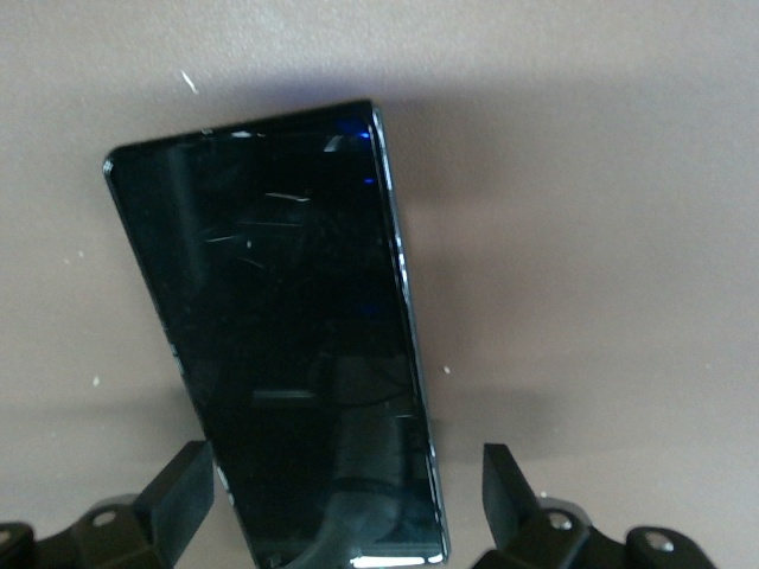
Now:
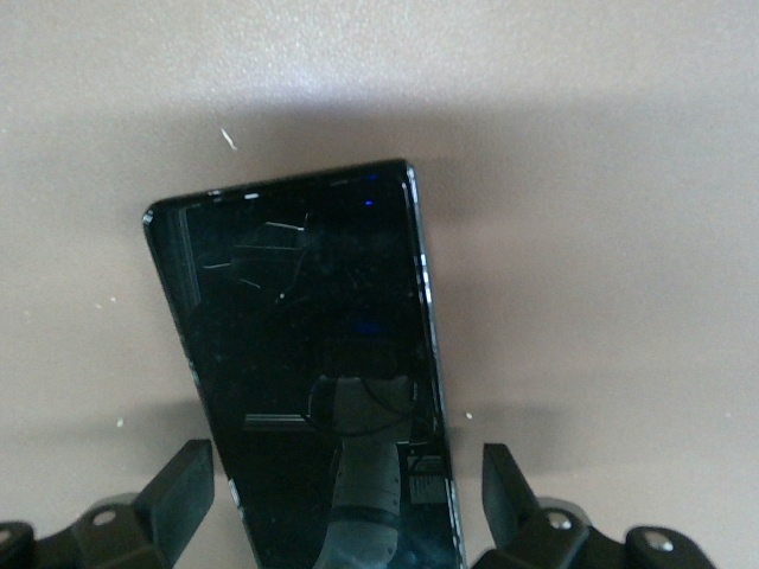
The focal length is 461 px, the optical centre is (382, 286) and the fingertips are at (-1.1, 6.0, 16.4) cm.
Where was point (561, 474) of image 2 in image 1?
[557, 462]
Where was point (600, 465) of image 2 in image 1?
[596, 451]
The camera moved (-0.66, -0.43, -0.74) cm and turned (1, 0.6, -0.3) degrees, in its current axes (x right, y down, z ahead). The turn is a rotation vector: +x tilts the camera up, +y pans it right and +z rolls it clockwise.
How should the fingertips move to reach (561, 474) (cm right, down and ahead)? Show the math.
In image 1: (557, 462)
Lens distortion: small, but the point shifts too little to triangulate reliably
Estimated depth: about 16.3 cm
Right of the camera = (x - centre x) * depth / focal length = (561 - 382) * 16.3 / 461 = 6.3 cm
Down from the camera = (y - centre y) * depth / focal length = (474 - 286) * 16.3 / 461 = 6.6 cm
Offset = (right, down, depth) - fingertips = (6.3, 6.6, 16.3) - (-1.1, 6.0, 16.4) = (7.4, 0.6, -0.1) cm
Would closing now pinch that exact spot? no
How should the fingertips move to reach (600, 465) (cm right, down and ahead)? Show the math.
In image 1: (596, 451)
Lens distortion: small
Corrected for the turn = (596, 451) rotated by (-1, -0.6, 0.3) degrees = (591, 460)
Parallax in x = 591 - 600 = -9 px, too small to triangulate
Estimated depth: about 16.2 cm
Right of the camera: about 7.8 cm
Down from the camera: about 6.4 cm
Offset = (right, down, depth) - fingertips = (7.8, 6.4, 16.2) - (-1.1, 6.0, 16.4) = (8.9, 0.4, -0.2) cm
Would closing now pinch that exact spot? no
